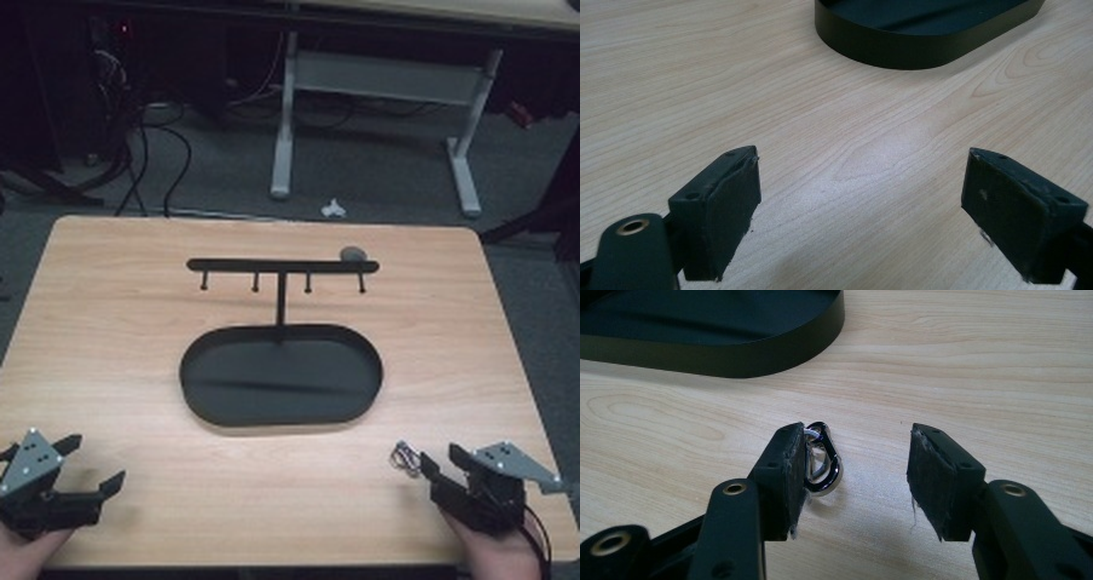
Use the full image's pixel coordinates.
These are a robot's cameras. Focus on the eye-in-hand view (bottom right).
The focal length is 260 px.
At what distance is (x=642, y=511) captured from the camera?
140mm

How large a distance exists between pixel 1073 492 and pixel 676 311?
34.4 centimetres

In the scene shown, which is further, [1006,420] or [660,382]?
[660,382]

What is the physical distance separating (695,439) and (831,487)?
10.0 centimetres

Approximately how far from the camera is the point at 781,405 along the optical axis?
178 mm

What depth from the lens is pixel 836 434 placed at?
6.28 inches

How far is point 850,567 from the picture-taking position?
116 mm

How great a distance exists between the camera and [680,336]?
236 millimetres

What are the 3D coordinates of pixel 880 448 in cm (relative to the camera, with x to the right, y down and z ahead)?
(2.6, 0.7, 15.1)

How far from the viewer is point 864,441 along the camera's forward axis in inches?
6.09

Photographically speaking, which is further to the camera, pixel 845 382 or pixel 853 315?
pixel 853 315

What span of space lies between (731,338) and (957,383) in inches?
7.32

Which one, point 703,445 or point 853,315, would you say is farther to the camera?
point 853,315

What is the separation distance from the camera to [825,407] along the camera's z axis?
0.174m

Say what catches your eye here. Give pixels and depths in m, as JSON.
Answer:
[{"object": "small shiny metal clasp", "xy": [822, 460], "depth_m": 0.149}]

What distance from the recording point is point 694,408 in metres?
0.184

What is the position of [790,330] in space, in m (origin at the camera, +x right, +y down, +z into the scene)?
(-0.031, -0.070, 0.176)

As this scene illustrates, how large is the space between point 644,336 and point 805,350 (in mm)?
165
